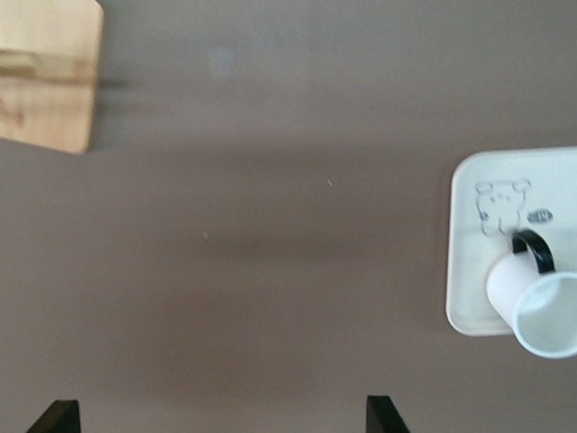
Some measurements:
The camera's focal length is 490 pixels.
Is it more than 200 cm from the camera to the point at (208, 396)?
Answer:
no
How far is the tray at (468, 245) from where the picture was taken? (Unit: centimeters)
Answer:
56.7 cm
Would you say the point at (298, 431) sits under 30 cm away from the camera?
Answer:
no
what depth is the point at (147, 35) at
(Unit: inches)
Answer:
19.6 in
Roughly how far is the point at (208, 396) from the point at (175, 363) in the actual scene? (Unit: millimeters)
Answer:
62 mm
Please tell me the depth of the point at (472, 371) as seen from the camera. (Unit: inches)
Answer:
24.2 in
